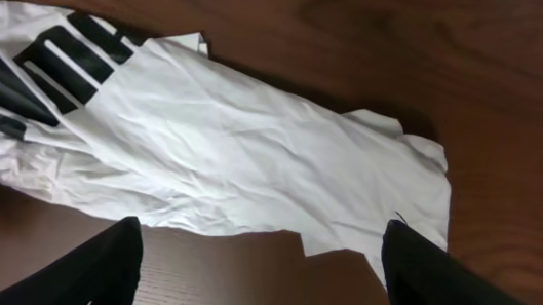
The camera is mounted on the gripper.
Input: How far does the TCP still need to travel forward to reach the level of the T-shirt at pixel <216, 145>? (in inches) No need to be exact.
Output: 9 inches.
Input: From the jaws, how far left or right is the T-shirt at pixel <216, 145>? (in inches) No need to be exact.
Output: Left 2 inches.
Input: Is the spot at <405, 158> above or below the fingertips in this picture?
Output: Above.
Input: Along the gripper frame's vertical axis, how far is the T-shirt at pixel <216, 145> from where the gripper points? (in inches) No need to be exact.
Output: Down 4 inches.
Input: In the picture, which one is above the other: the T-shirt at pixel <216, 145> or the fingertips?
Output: The T-shirt at pixel <216, 145>.
